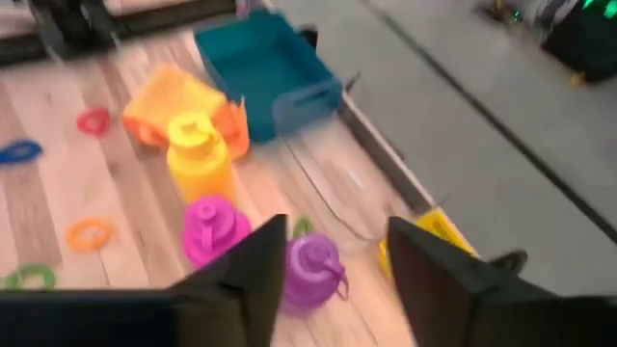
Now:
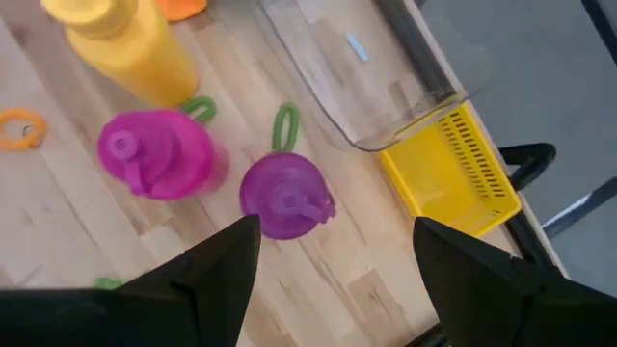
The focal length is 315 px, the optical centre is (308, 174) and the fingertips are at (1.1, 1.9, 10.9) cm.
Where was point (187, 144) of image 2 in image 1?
[239, 222]
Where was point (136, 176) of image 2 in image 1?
[209, 235]
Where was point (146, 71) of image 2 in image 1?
[209, 184]
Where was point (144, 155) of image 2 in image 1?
[217, 221]
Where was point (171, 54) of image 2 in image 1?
[226, 175]
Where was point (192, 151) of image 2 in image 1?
[241, 229]
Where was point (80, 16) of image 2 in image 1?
[188, 142]
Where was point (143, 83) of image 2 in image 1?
[205, 192]
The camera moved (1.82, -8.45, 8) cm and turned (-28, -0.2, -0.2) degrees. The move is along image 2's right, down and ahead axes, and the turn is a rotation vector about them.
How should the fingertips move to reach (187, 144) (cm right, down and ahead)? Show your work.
Match in image 1: (239, 222)
Lens distortion: small
Corrected for the turn = (239, 222) rotated by (28, 0.2, 0.2) degrees = (237, 63)
Parallax in y = 63 - 144 = -81 px
Pixels from centre = 63 - 174 = -111 px
Depth = (focal length · move down - pixels from centre · move ahead) / parallax = (315 · (-8.45) - (-111) · 8) / (-81) = (-2661.75 - (-888)) / (-81) = -1773.75 / (-81) = 21.9 cm
Right of the camera = (x - centre x) · depth / focal length = (187 - 308) · 21.9 / 315 = -8.4 cm
Down from the camera = (y - centre y) · depth / focal length = (144 - 174) · 21.9 / 315 = -2.1 cm
Offset = (right, down, depth) - fingertips = (-8.4, -2.1, 21.9) - (1.1, 1.9, 10.9) = (-9.5, -4.0, 11.0) cm
Between the fingers? no
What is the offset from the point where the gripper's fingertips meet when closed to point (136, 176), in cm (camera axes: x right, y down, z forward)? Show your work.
Match in image 1: (209, 235)
Lens distortion: small
Corrected for the turn = (209, 235) rotated by (28, 0.2, 0.2) degrees = (208, 77)
Parallax in y = 77 - 176 = -99 px
Pixels from centre = 77 - 174 = -97 px
Depth = (focal length · move down - pixels from centre · move ahead) / parallax = (315 · (-8.45) - (-97) · 8) / (-99) = (-2661.75 - (-776)) / (-99) = -1885.75 / (-99) = 19.0 cm
Right of the camera = (x - centre x) · depth / focal length = (136 - 308) · 19.0 / 315 = -10.4 cm
Down from the camera = (y - centre y) · depth / focal length = (176 - 174) · 19.0 / 315 = 0.1 cm
Offset = (right, down, depth) - fingertips = (-10.4, 0.1, 19.0) - (1.1, 1.9, 10.9) = (-11.5, -1.8, 8.1) cm
Between the fingers? no
